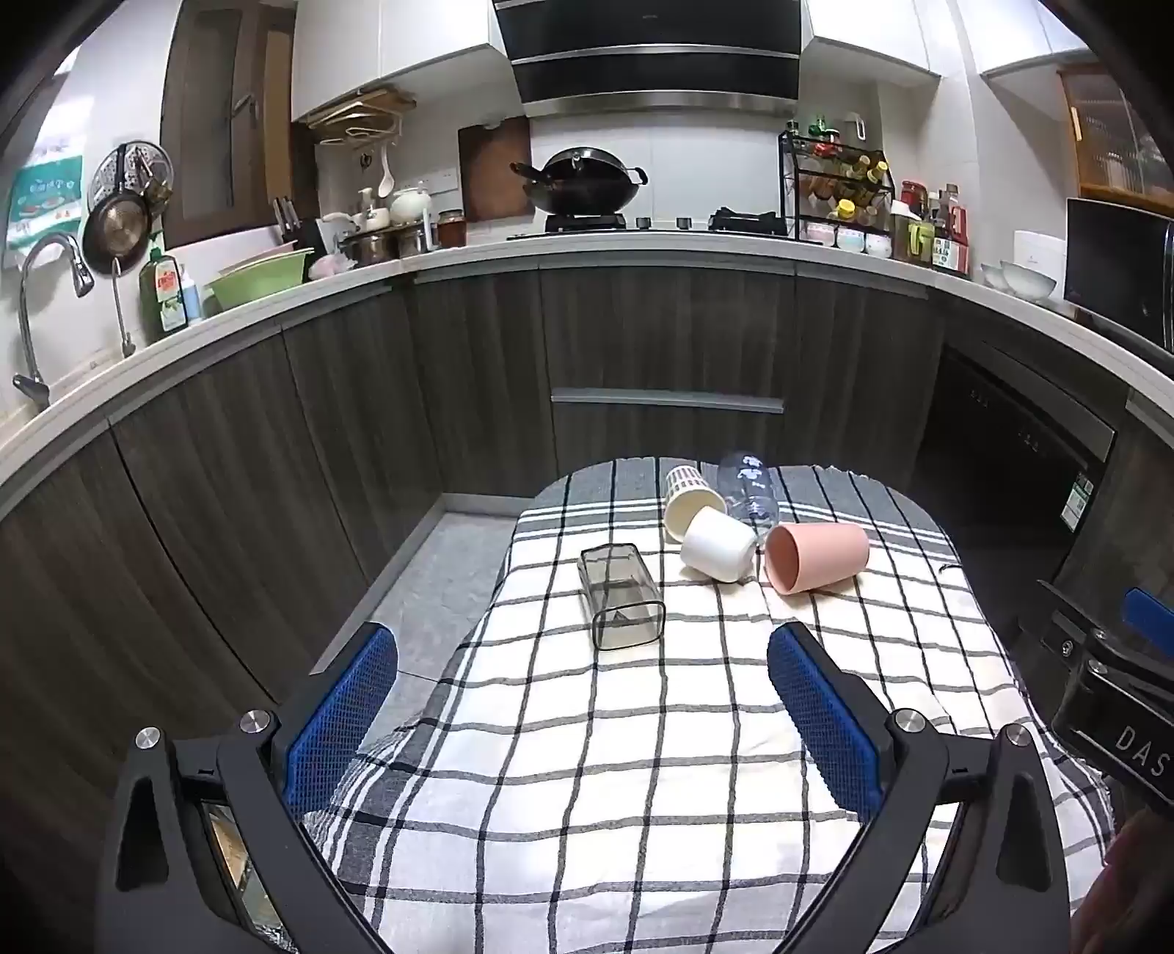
> Relative to the wok, does the pink cup at <819, 556> belong to the foreground or the background of the shot?
1: the foreground 2: the background
1: the foreground
> Which side of the pink cup at <819, 556>, right or left from the camera's view, is farther from the wok for a hand to reach in?
1: left 2: right
2: right
> If both were the same real size, which would look bigger in the photo: the pink cup at <819, 556> or the wok?
1: the pink cup 2: the wok
1: the pink cup
> Discarding the one that sits higher in the picture, which of the wok or the smoky square cup at <621, 606> is kept?
1: the smoky square cup 2: the wok
1: the smoky square cup
> With image rows numbered from the top starting at zero, is the row number of the wok larger than that of the smoky square cup at <621, 606>?
1: yes 2: no
2: no
> If a push sent the pink cup at <819, 556> sliding away from the wok, which direction would it head from the camera's viewpoint, left or right?
1: right 2: left
1: right
